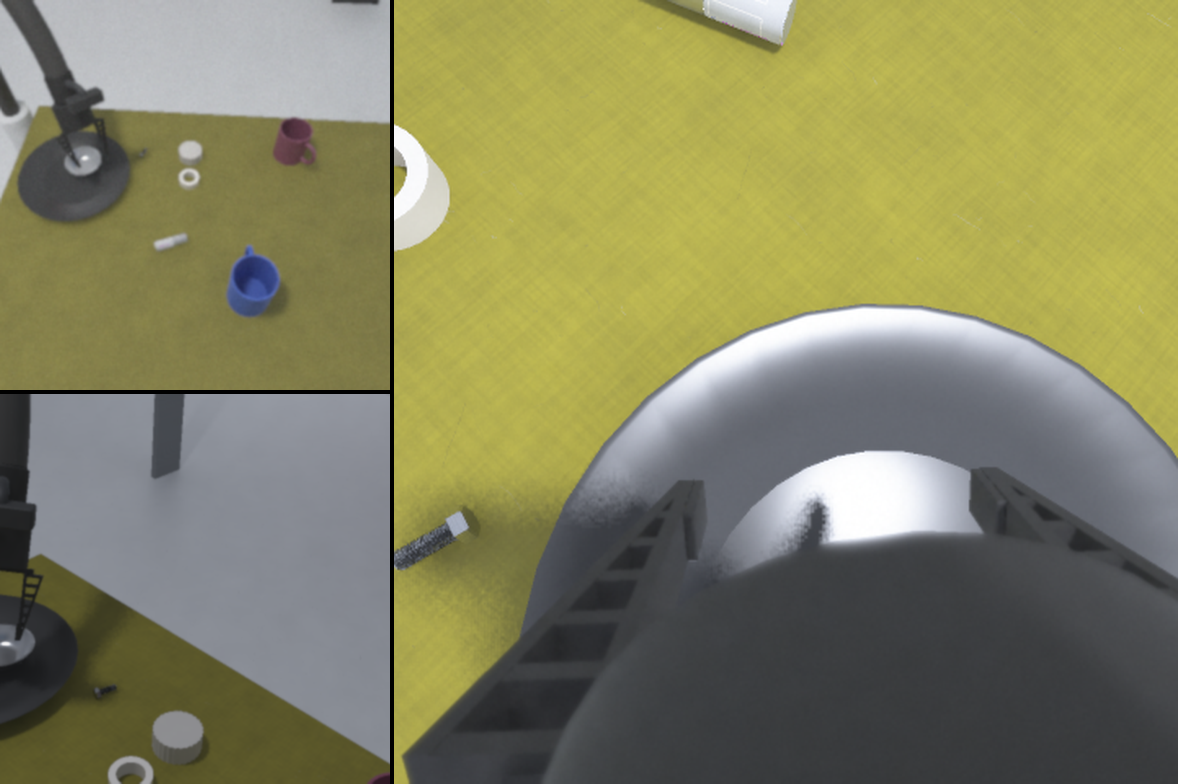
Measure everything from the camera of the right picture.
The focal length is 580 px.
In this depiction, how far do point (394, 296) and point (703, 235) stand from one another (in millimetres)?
128

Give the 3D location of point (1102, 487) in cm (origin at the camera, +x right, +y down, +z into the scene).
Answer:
(12.7, 3.8, 23.5)

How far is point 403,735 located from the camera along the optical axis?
8.01 inches

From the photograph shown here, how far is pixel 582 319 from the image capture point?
0.792 ft

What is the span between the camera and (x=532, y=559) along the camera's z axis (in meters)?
0.220

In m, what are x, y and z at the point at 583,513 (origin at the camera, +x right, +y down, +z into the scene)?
(-0.072, 0.043, 0.204)

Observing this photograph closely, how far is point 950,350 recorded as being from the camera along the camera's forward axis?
0.235 meters

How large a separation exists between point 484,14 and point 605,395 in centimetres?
19.1

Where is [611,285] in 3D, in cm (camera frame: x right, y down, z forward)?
(-7.4, -4.5, 24.6)

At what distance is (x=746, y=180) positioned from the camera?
26.3cm

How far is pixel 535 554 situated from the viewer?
0.723 ft

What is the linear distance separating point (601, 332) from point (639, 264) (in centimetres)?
3.4

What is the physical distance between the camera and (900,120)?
10.93 inches

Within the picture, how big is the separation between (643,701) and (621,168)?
0.256 m

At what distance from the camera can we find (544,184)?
9.93 inches

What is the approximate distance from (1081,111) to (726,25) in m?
0.179

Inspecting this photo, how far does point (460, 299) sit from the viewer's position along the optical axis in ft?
0.780

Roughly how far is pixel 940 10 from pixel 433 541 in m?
0.331
